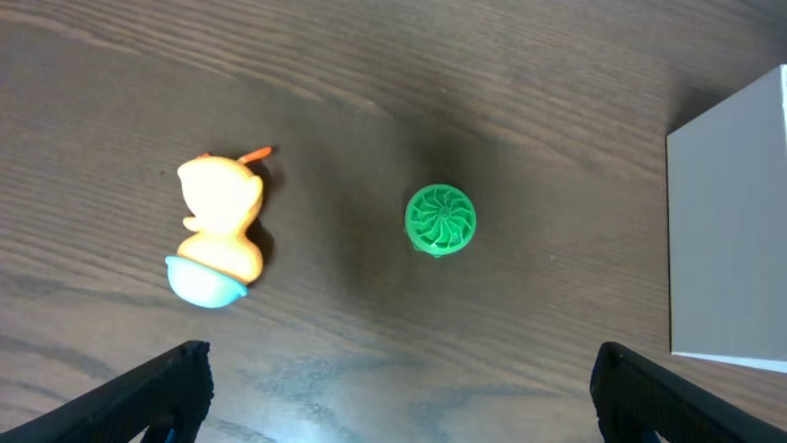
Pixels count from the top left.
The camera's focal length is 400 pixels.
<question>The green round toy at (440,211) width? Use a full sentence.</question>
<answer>The true width of the green round toy at (440,211) is 5.0 centimeters.</answer>
